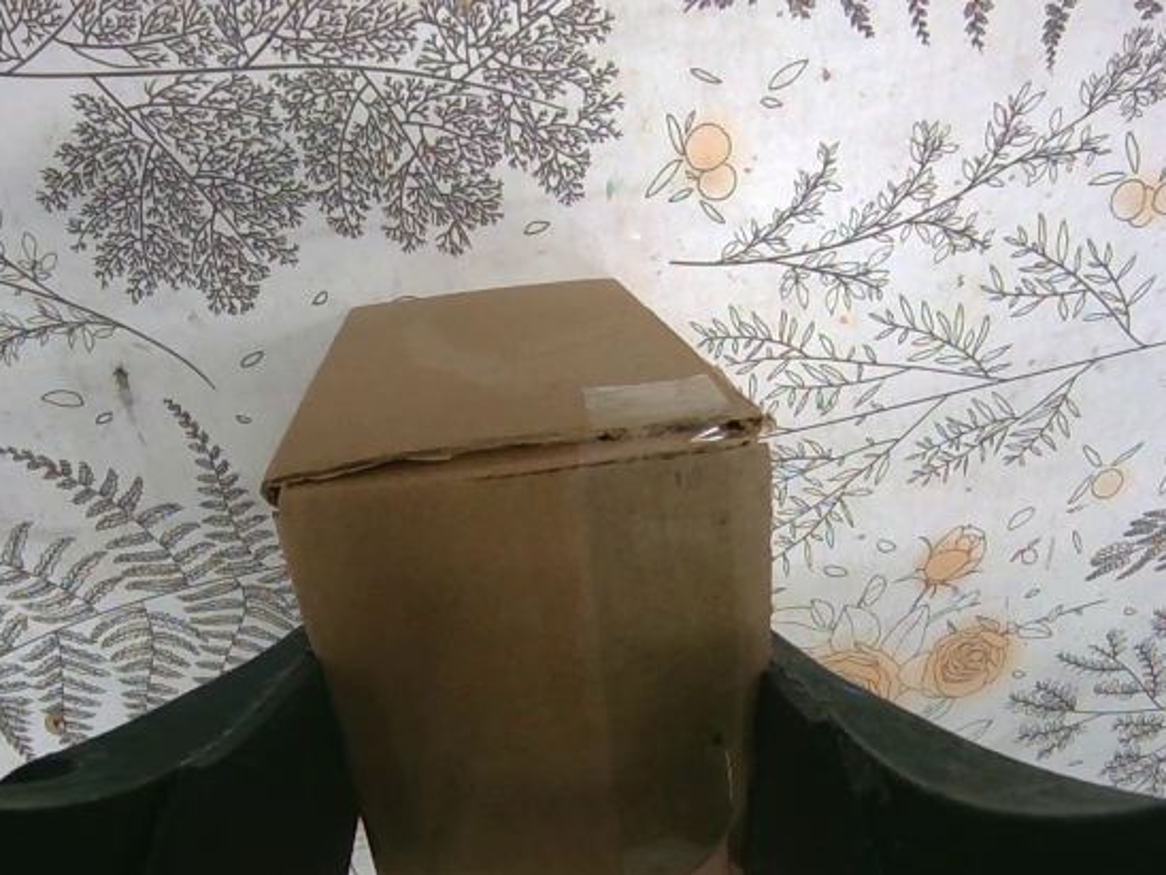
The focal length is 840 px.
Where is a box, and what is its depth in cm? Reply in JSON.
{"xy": [518, 484], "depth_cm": 10.1}
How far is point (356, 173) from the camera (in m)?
0.17
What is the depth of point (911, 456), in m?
0.22
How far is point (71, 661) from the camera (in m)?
0.22
